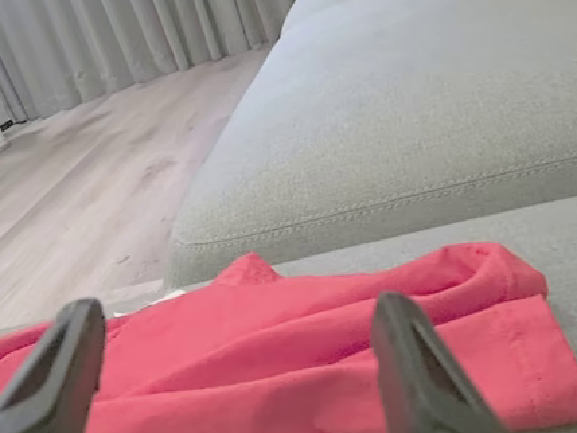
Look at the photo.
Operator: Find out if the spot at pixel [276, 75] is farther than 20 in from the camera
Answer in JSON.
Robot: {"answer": true}
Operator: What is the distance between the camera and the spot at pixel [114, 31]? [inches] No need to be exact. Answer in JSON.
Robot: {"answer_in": 143}
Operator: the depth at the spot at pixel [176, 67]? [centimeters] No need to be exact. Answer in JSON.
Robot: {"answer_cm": 368}
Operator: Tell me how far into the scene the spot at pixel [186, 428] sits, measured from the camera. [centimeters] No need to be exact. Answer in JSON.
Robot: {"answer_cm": 24}
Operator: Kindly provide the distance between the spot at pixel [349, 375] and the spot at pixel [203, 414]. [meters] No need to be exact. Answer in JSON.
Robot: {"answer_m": 0.06}
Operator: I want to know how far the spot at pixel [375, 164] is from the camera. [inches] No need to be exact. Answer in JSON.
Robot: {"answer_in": 23}
